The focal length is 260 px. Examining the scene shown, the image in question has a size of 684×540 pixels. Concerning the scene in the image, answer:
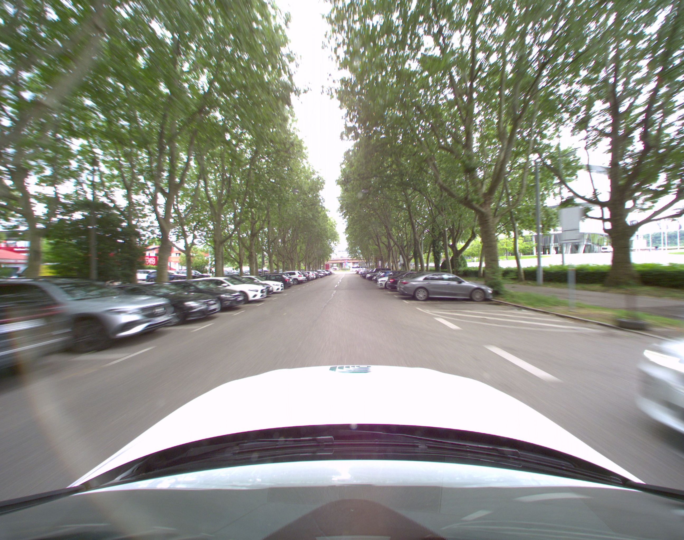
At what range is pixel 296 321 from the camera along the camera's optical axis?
7.77 metres

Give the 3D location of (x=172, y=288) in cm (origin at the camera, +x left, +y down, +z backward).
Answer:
(641, 72, -941)

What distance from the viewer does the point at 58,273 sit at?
17.8 meters

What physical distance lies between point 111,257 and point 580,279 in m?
33.5

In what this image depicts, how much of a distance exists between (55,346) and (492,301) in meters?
14.0

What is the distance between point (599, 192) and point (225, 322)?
2461 cm

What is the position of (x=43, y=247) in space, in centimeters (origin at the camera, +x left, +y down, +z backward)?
(1782, -122, -1503)

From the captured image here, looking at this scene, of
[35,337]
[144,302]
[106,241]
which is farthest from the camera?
[106,241]

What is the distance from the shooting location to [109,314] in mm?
5526

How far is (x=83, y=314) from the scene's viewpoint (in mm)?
5365

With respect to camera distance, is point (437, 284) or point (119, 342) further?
point (437, 284)

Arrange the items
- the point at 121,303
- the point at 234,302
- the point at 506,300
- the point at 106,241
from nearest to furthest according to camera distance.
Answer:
the point at 121,303 < the point at 234,302 < the point at 506,300 < the point at 106,241

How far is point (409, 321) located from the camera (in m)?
7.47

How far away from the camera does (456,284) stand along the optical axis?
12536 millimetres

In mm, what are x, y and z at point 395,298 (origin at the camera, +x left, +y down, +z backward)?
(-2544, 1552, -13306)

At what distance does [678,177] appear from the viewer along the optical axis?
14.2 m

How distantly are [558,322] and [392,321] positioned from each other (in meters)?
4.72

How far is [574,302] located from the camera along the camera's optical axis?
1022 centimetres

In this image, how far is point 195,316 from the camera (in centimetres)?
813

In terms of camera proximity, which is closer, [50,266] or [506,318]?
[506,318]

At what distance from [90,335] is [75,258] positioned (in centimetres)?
1742

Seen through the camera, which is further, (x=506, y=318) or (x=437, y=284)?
(x=437, y=284)

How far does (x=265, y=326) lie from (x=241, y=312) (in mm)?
3526
